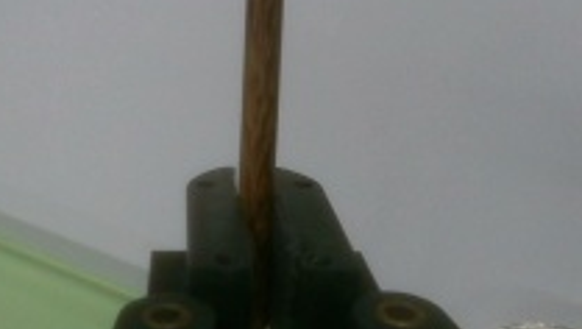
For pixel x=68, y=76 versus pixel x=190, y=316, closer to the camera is pixel x=190, y=316.
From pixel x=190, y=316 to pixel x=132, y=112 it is 7.9 in.
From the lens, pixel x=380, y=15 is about 9.9 in away.
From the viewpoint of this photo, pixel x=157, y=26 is 10.6 in away.
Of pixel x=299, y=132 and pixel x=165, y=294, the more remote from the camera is pixel x=299, y=132.
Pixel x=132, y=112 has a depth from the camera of 10.1 in.
